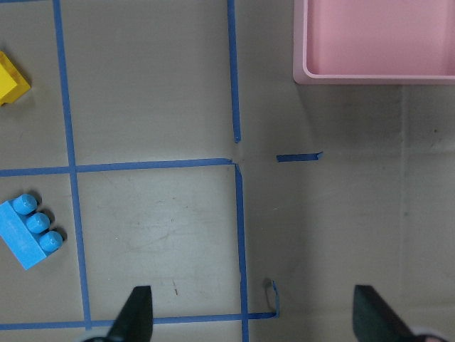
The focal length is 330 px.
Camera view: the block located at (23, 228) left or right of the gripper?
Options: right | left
left

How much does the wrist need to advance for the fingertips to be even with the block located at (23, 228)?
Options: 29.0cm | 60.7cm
29.0cm

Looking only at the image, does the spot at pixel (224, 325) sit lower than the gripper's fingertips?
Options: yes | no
yes

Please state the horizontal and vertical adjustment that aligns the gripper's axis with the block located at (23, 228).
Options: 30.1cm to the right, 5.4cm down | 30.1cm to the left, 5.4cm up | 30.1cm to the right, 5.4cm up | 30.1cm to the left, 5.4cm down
30.1cm to the left, 5.4cm down

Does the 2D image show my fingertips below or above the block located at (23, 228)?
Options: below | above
below

